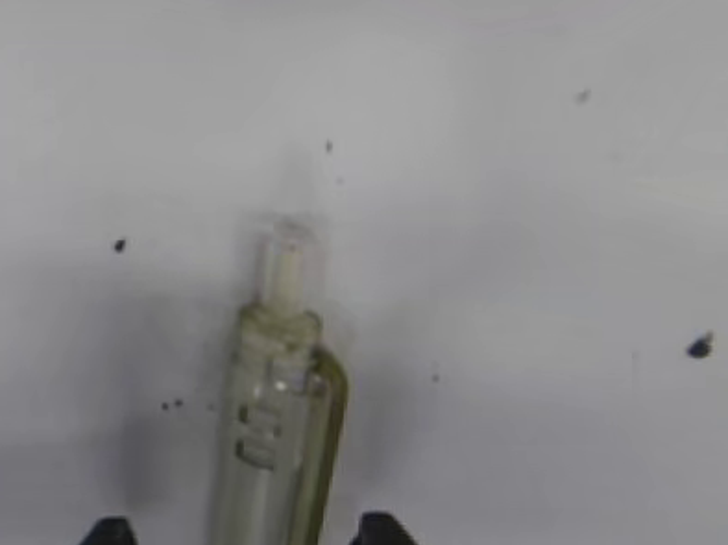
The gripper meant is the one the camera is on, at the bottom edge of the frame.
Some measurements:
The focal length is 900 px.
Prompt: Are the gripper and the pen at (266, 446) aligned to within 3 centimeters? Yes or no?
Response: yes

